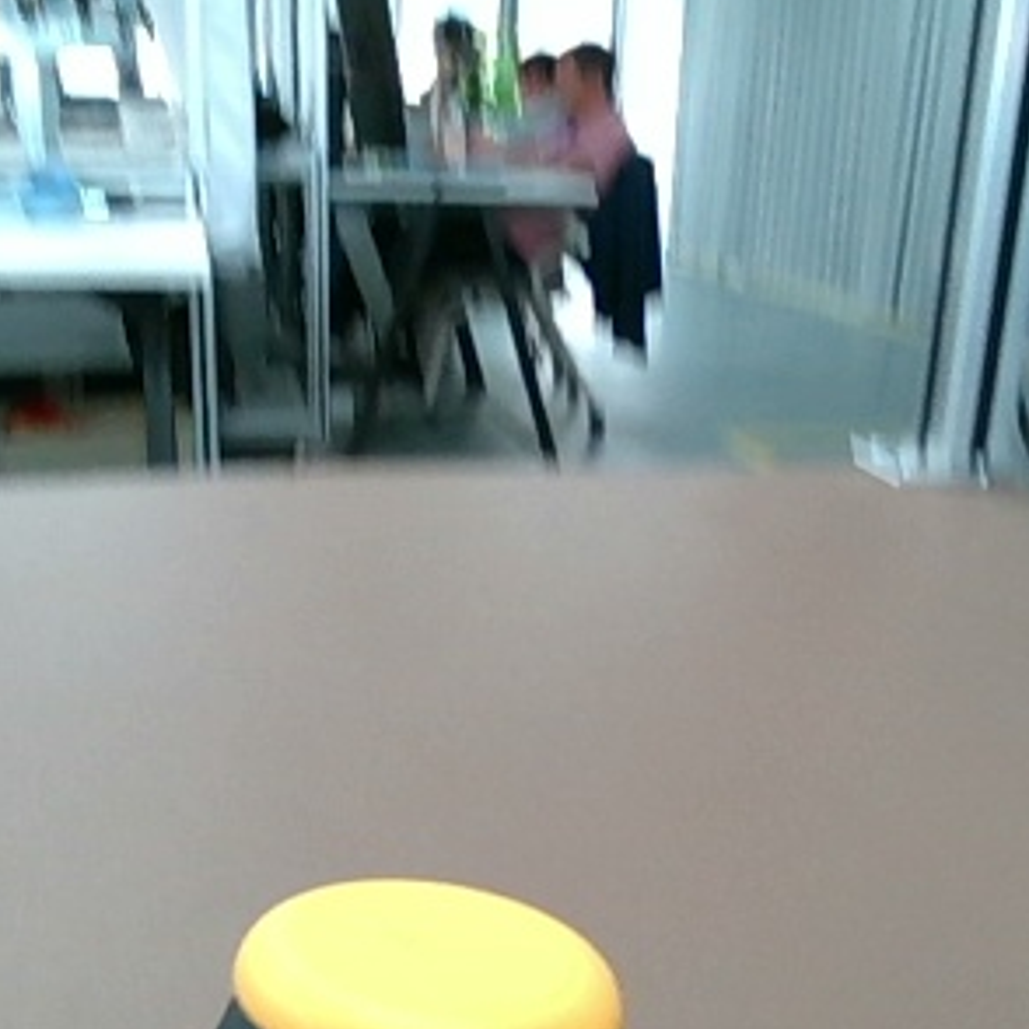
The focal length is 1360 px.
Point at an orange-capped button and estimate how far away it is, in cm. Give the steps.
Location: (442, 1002)
Edge pixels: (237, 985), (621, 1019)
Span in the image = √((621 - 237)² + (1019 - 985)²) = 386 px
Real span ≈ 3.8 cm
Depth = focal length · real span / span in the image = 1360 · 3.8 / 386 = 13.4 cm
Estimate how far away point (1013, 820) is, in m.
0.348
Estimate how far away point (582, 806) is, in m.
0.347
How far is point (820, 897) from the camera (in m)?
0.311
